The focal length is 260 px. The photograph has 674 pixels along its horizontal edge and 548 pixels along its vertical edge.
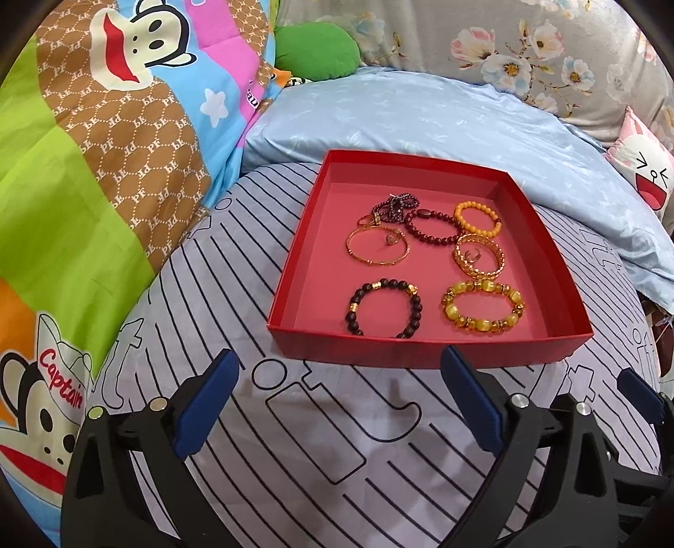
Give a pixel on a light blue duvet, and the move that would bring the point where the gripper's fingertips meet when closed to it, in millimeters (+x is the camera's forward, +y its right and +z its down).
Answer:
(463, 122), offset (295, 263, -348)

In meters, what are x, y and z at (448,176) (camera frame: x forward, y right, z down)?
(0.291, 0.141, -0.123)

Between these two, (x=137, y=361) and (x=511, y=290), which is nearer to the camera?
(x=137, y=361)

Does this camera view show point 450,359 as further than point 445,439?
No

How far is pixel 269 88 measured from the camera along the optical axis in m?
0.52

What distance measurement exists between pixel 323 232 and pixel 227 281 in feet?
0.35

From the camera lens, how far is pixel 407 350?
0.466 feet

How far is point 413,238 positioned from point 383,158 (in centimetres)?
11.1

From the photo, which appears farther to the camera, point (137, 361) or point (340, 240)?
point (340, 240)

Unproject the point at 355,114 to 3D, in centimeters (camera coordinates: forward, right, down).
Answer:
(41.0, 3.4, -29.1)

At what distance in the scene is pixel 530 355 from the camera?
0.472ft

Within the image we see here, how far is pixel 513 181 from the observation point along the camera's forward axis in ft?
0.83

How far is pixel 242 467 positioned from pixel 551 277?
29.8 cm

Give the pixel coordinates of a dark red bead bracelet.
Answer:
[434,227]

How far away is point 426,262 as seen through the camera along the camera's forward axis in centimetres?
23.4

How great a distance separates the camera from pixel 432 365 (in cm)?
16.1

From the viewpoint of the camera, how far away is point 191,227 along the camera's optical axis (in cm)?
28.8

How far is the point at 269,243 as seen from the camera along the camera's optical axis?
0.26 m

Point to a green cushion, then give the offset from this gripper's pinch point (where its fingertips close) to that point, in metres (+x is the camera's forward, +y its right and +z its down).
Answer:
(316, 52), offset (0.502, -0.068, -0.775)

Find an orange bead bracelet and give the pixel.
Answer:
[478, 217]

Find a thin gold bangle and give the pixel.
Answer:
(376, 247)

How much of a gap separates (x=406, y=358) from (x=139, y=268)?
10.40 inches

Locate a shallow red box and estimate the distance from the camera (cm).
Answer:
(294, 269), 19.1 cm
